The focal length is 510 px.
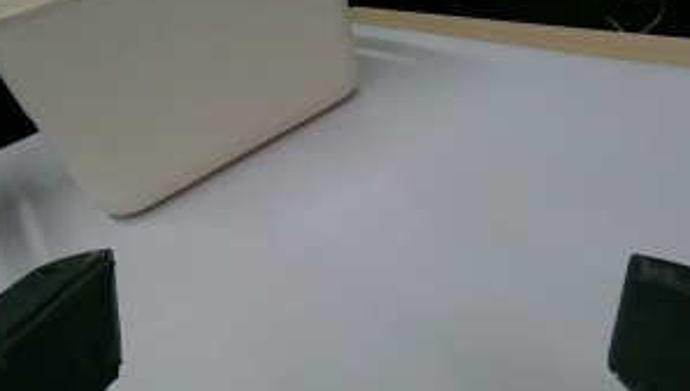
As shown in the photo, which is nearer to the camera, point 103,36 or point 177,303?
point 177,303

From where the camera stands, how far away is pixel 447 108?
0.384 meters

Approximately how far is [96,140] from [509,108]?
0.912 ft

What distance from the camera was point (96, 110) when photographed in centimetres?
30.7

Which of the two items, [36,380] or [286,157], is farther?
[286,157]

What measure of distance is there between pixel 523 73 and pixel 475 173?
0.134 metres

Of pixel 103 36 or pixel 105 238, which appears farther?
pixel 105 238

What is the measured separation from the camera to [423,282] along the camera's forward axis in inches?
9.63

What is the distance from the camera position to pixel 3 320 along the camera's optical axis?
2.42 inches

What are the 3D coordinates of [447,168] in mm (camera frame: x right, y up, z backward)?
(63, 16, -322)

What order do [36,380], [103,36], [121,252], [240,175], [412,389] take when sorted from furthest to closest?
[240,175], [121,252], [103,36], [412,389], [36,380]

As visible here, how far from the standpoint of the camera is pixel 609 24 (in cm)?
137.7

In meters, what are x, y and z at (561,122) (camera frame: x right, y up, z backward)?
(0.137, 0.046, -0.334)

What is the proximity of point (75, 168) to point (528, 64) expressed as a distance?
34.2cm

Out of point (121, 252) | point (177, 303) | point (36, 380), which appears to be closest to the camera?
point (36, 380)

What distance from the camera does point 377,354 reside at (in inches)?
8.50

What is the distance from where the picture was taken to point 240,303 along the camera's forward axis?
0.854 feet

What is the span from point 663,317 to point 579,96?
319 millimetres

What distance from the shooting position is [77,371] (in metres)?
0.071

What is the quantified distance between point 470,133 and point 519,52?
0.420ft

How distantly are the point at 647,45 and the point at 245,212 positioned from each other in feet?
1.148

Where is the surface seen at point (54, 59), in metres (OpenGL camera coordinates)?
(-0.166, 0.078, -0.282)

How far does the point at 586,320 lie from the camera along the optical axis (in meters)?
0.209
